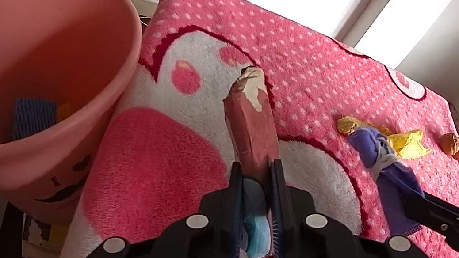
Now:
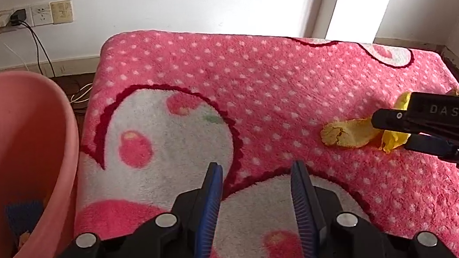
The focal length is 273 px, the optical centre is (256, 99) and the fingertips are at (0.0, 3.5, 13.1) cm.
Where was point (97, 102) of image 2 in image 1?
[160, 27]
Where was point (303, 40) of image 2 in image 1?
[340, 44]
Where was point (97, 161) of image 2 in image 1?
[152, 74]
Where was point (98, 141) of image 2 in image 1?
[156, 58]
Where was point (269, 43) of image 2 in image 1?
[313, 36]
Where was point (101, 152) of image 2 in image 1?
[157, 68]
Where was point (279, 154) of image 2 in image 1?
[302, 125]
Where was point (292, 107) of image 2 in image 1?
[319, 93]
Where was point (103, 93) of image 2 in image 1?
[168, 22]
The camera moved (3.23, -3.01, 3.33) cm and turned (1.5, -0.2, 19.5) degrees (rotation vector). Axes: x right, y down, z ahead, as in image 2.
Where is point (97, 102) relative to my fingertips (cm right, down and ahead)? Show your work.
Match in image 1: (160, 27)
Lens distortion: too large to triangulate
Depth by eye ≈ 20.6 cm
Right of the camera ≈ -13.7 cm
Down from the camera ≈ 0.3 cm
Offset = (right, down, depth) - fingertips = (-13.7, 0.3, 20.6) - (0.0, 3.5, 13.1) = (-13.7, -3.2, 7.5) cm
Would closing now pinch that exact spot? no
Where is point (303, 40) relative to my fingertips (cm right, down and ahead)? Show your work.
Match in image 1: (340, 44)
Lens distortion: too large to triangulate
Depth by eye ≈ 34.8 cm
Right of the camera ≈ 6.1 cm
Down from the camera ≈ -7.7 cm
Offset = (right, down, depth) - fingertips = (6.1, -7.7, 34.8) - (0.0, 3.5, 13.1) = (6.1, -11.2, 21.7) cm
Would closing now pinch that exact spot? no
